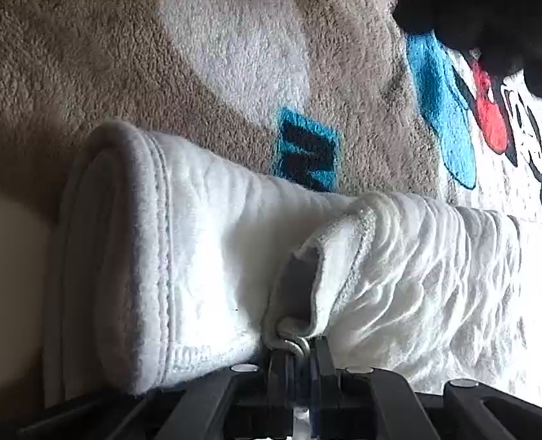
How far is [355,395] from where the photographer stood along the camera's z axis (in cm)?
9.1

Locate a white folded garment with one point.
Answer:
(196,246)

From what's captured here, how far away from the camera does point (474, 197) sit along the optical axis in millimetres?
329

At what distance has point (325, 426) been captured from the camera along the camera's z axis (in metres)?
0.09

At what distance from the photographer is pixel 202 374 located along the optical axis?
9.6 cm

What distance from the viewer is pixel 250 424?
90 millimetres

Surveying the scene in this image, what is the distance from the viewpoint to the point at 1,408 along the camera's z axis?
0.332 feet

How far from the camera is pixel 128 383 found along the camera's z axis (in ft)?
0.28
